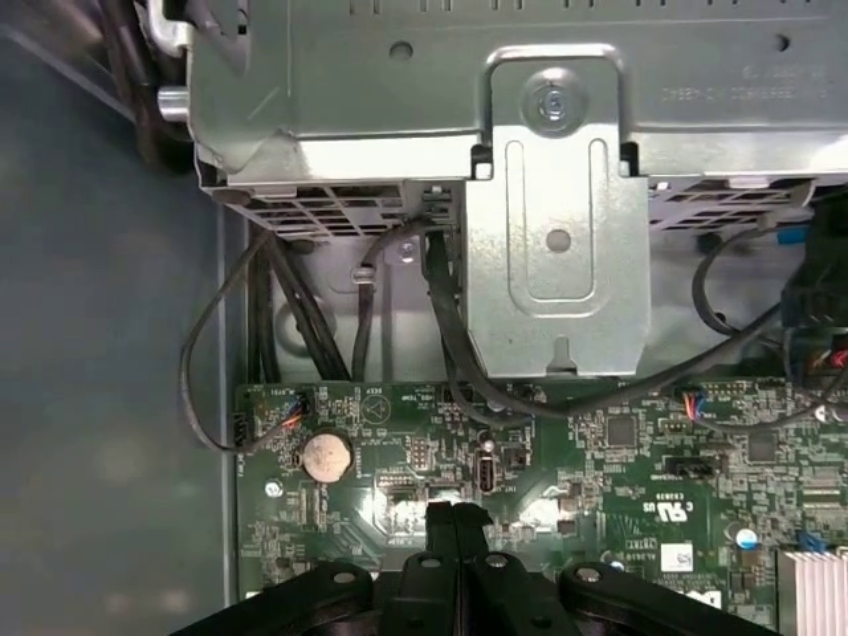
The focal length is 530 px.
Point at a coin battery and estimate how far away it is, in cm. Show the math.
Location: (326, 457)
Edge pixels: (311, 476), (341, 438)
Span in the image = √((341 − 311)² + (476 − 438)²) = 48 px
Physical span ≈ 2.0 cm
Depth = focal length × physical span ÷ span in the image = 530 × 2.0 ÷ 48 = 22.1 cm
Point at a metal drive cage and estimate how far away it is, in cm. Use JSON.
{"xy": [557, 227], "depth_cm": 13.8}
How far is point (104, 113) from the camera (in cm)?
14.2
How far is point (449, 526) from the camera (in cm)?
13.5
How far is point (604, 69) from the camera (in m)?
0.138
